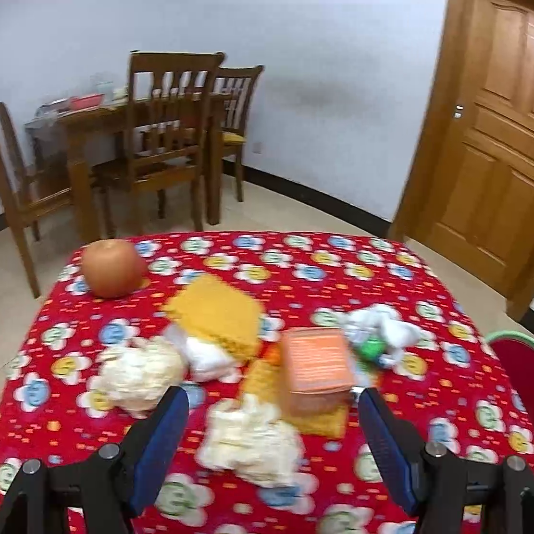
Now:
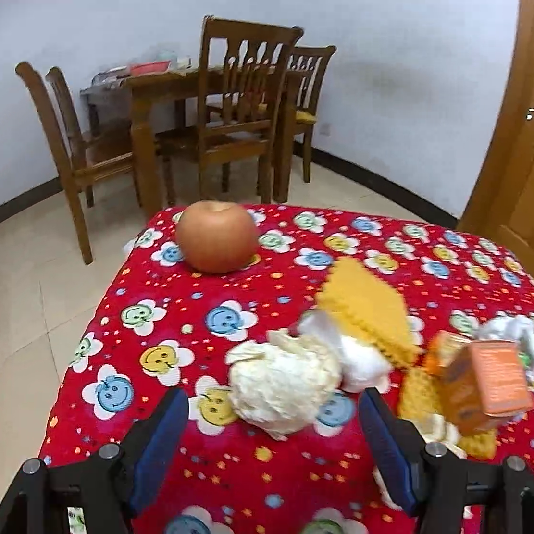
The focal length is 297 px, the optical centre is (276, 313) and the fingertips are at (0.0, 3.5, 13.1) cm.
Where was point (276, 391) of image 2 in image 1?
[122, 378]
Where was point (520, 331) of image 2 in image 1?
[377, 319]
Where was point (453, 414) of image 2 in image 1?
[287, 397]
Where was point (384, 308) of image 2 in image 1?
[229, 312]
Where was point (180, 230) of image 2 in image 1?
[83, 266]
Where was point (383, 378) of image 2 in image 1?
[229, 370]
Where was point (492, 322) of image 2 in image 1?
[353, 314]
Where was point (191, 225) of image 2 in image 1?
[89, 261]
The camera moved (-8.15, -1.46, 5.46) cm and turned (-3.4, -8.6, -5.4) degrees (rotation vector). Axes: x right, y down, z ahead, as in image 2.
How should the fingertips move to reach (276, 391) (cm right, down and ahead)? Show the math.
In image 1: (122, 378)
Lens distortion: too large to triangulate
Depth ≈ 14.3 cm
Right of the camera = (x - centre x) * depth / focal length = (276 - 276) * 14.3 / 297 = 0.0 cm
Down from the camera = (y - centre y) * depth / focal length = (391 - 313) * 14.3 / 297 = 3.8 cm
From the fingertips = (right, down, depth) - fingertips = (0.0, 3.8, 14.3) - (0.0, 3.5, 13.1) = (0.0, 0.3, 1.2) cm
Between the fingers? maybe
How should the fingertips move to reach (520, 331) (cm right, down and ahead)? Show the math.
In image 1: (377, 319)
Lens distortion: too large to triangulate
Depth ≈ 18.8 cm
Right of the camera ≈ 20.7 cm
Down from the camera ≈ 1.5 cm
From the fingertips = (right, down, depth) - fingertips = (20.7, 1.5, 18.8) - (0.0, 3.5, 13.1) = (20.7, -2.0, 5.7) cm
Between the fingers? no
